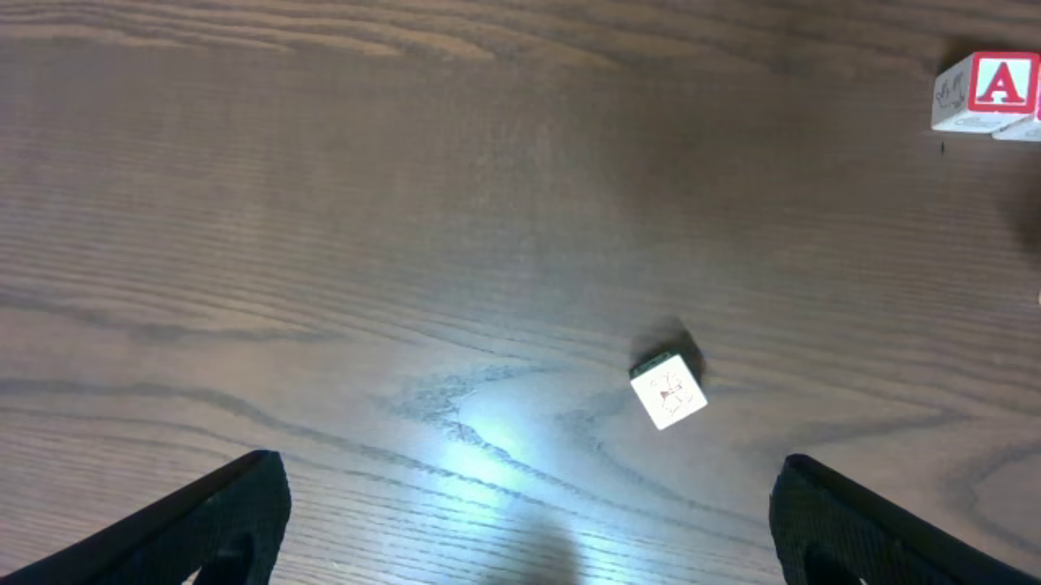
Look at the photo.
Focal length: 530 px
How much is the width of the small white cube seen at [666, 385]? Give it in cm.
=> 3 centimetres
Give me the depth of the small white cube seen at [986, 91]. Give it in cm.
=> 26 centimetres
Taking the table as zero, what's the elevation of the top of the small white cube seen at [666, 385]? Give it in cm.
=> 3 centimetres
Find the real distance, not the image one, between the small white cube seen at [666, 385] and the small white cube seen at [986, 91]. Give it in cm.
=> 21 centimetres
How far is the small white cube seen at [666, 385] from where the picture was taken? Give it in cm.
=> 28 centimetres
